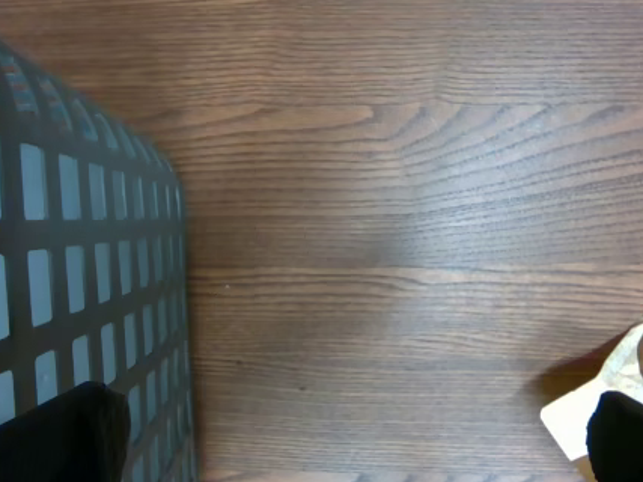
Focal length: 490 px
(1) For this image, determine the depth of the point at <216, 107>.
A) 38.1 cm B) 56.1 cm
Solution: A
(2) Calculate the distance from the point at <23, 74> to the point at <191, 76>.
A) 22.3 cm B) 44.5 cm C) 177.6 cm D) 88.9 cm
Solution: A
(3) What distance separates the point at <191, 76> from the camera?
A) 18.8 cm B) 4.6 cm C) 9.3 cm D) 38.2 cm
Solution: D
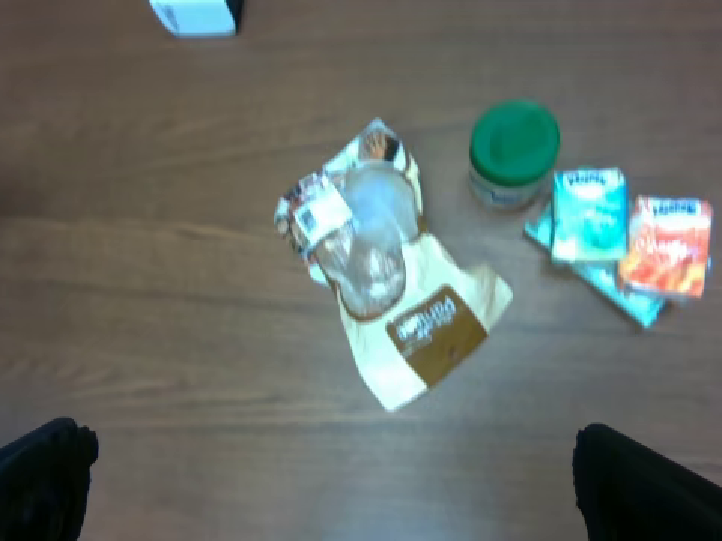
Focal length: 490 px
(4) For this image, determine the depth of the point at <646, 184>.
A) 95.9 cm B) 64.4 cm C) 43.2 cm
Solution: C
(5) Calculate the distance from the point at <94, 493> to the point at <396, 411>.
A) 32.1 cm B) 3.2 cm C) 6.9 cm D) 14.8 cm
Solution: A
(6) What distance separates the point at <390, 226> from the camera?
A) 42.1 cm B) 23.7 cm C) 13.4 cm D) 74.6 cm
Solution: A
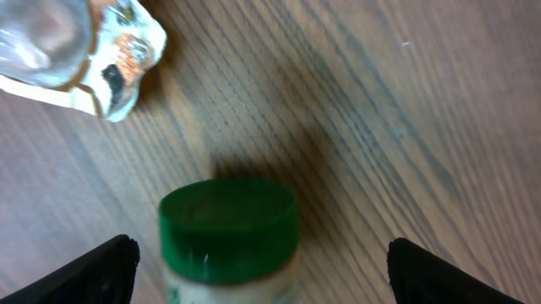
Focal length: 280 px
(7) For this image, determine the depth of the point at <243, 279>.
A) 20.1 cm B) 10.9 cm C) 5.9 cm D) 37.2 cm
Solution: B
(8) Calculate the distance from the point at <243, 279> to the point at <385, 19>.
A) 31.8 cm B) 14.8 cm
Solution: B
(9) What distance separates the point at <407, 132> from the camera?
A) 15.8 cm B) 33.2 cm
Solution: A
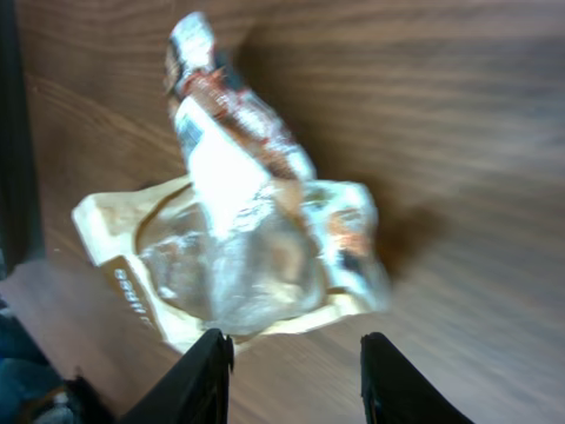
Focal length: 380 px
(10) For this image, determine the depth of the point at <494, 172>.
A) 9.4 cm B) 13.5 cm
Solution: B
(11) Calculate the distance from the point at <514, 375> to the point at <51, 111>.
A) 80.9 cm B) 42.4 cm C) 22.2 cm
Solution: B
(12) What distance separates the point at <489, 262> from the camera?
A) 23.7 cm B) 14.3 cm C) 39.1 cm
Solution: B
